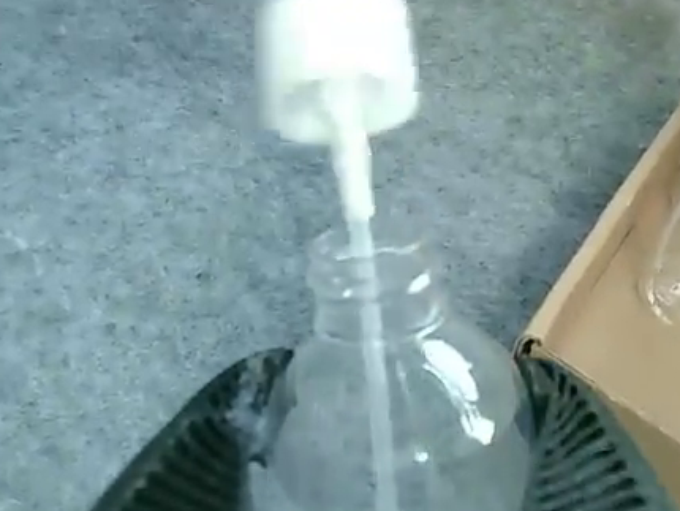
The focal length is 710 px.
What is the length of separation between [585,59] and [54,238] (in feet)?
0.815

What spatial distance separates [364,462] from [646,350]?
0.160 m

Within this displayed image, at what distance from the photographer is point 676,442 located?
0.179 metres

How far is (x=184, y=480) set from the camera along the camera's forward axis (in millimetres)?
95

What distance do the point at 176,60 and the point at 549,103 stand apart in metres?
0.172

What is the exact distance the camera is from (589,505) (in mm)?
88

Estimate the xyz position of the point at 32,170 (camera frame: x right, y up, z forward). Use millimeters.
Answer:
(-118, 33, 292)

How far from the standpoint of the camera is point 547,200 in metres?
0.281

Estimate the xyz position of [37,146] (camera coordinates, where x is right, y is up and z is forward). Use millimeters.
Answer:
(-120, 44, 301)

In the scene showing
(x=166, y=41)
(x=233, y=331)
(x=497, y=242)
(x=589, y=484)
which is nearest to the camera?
(x=589, y=484)

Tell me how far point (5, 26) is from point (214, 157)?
0.134 meters

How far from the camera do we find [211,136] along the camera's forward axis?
0.995ft

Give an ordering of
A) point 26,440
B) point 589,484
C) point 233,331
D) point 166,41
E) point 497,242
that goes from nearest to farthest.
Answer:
point 589,484, point 26,440, point 233,331, point 497,242, point 166,41

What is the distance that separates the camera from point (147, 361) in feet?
0.789

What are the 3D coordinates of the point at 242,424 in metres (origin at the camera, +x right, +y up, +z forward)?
(-0.014, -0.025, 0.107)

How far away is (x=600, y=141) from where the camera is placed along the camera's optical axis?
0.301 meters

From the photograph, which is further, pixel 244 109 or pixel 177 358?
pixel 244 109

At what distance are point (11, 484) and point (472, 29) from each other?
0.274 meters

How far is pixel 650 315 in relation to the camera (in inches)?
9.64

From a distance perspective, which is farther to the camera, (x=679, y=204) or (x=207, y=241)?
(x=207, y=241)

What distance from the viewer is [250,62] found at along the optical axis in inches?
13.14

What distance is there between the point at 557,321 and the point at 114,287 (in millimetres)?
151
